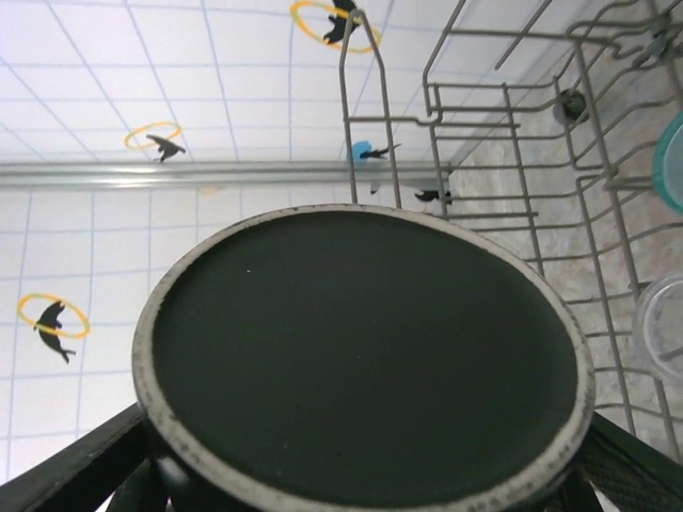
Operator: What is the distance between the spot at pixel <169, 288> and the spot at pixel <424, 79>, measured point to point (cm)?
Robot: 37.0 centimeters
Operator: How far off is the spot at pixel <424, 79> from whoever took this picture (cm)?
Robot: 38.9 centimeters
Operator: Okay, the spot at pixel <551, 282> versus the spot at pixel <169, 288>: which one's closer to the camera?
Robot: The spot at pixel <169, 288>
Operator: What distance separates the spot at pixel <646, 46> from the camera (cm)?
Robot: 31.7 centimeters
